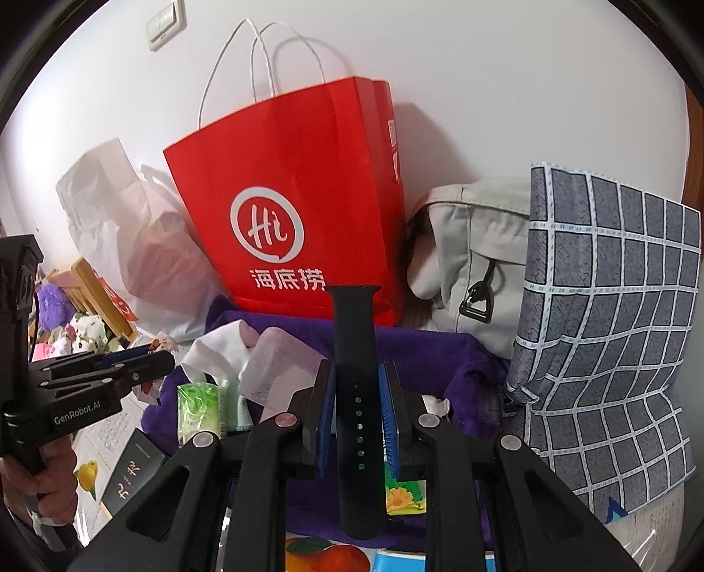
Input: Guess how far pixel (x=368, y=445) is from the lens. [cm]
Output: around 10.3 cm
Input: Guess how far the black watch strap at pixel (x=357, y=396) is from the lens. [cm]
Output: around 11.4 cm
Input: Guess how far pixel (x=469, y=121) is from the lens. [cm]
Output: around 23.7 cm
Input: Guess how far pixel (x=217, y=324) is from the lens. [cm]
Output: around 33.9 cm
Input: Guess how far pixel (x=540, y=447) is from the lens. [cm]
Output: around 16.5 cm
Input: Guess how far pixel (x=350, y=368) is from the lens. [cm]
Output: around 12.3 cm
